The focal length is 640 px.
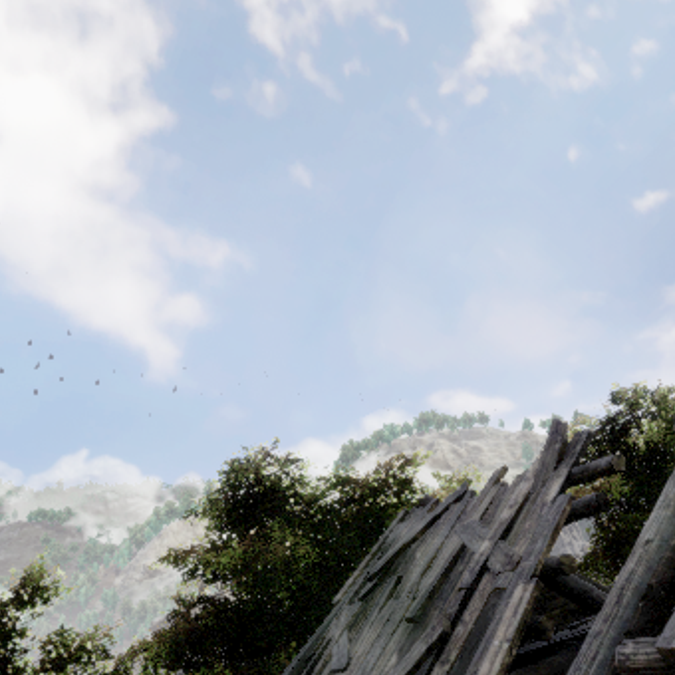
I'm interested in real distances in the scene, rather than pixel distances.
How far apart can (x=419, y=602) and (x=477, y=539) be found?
1.20 metres

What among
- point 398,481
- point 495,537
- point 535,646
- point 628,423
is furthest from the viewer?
point 628,423

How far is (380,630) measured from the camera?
392 inches

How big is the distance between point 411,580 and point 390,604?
20.4 inches

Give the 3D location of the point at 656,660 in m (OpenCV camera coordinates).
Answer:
(1.79, 1.79, 3.37)

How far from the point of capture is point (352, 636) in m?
11.0

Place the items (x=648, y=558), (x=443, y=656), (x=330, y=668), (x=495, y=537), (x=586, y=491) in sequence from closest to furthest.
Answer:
(x=648, y=558) → (x=443, y=656) → (x=495, y=537) → (x=330, y=668) → (x=586, y=491)

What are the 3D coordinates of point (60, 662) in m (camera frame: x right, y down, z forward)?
(-7.55, 9.14, 19.46)

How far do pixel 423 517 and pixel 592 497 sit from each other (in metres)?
5.81

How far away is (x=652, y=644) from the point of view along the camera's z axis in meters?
3.45

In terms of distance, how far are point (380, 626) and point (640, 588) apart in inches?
248

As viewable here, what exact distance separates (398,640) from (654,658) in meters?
6.27

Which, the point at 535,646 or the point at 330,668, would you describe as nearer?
the point at 535,646

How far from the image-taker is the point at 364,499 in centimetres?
1881

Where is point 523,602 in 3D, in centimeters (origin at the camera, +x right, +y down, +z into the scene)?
(197, 275, 645)

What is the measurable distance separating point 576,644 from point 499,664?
4.45 meters

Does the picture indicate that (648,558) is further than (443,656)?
No

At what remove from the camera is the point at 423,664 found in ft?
25.0

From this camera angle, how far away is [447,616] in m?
7.81

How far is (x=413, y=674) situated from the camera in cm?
767

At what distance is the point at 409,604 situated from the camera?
9.61m

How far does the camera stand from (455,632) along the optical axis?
24.8 feet
